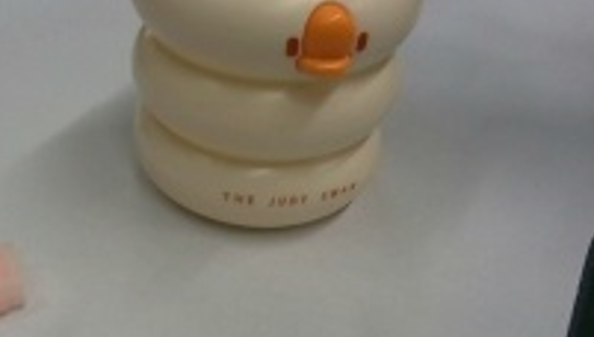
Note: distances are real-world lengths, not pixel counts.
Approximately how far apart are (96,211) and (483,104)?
213 millimetres

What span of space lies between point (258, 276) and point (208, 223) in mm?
33

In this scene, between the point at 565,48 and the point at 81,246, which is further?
the point at 565,48

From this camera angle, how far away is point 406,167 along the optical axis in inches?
12.01

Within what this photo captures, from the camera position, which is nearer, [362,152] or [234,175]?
[234,175]

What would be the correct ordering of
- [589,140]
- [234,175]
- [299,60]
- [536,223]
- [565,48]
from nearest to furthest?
[299,60] → [234,175] → [536,223] → [589,140] → [565,48]

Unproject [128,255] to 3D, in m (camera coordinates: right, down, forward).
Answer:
(-0.064, 0.033, 0.234)

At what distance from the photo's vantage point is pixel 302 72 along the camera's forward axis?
207 millimetres

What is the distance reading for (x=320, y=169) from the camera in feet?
0.78

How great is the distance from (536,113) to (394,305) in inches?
6.71

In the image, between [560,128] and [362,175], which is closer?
[362,175]

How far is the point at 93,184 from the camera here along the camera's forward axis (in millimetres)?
263

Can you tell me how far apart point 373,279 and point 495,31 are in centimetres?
24.8

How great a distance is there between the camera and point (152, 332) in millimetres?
207

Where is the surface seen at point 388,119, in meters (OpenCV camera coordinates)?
(0.044, -0.023, 0.336)

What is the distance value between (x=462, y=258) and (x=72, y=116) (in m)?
0.19

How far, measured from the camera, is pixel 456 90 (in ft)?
1.21

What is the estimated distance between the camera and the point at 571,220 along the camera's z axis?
0.29 m

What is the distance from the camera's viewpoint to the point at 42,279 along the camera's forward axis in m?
0.22

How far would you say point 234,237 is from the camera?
0.25 meters

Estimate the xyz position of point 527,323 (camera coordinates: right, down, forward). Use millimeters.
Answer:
(80, 56, 238)

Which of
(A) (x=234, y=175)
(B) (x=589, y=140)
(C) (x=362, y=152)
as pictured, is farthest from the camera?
(B) (x=589, y=140)
